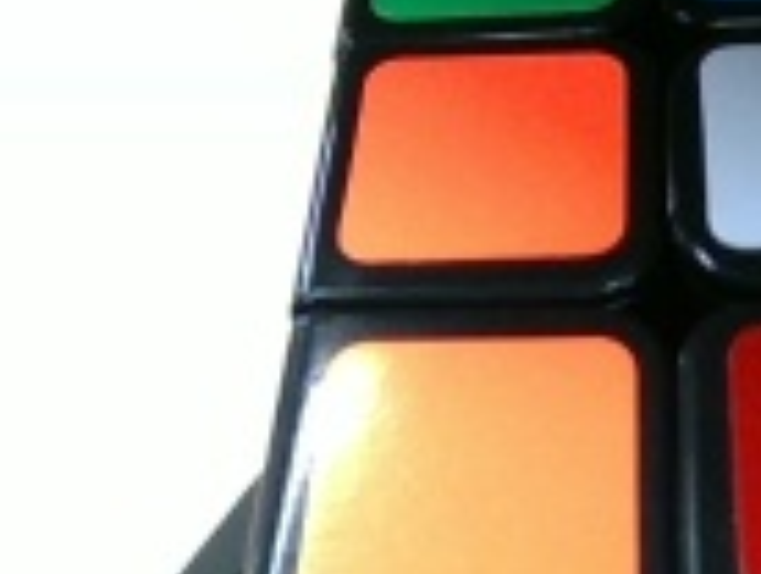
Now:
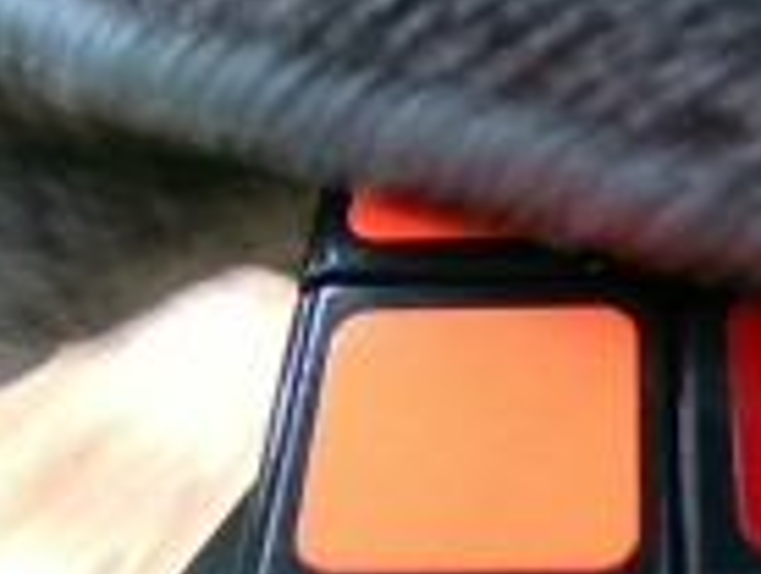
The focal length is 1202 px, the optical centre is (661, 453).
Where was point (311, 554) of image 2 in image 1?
moved
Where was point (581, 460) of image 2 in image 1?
moved
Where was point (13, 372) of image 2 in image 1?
out of view
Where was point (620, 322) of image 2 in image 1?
moved
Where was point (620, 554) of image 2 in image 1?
moved
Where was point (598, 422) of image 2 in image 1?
moved
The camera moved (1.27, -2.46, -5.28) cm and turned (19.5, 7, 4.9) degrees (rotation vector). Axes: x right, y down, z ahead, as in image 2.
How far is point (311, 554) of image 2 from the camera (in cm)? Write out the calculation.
In image 1: it moved, so can't triangulate
Estimated depth ≈ 6.2 cm
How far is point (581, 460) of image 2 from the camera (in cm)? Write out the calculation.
In image 1: it moved, so can't triangulate
Estimated depth ≈ 6.5 cm
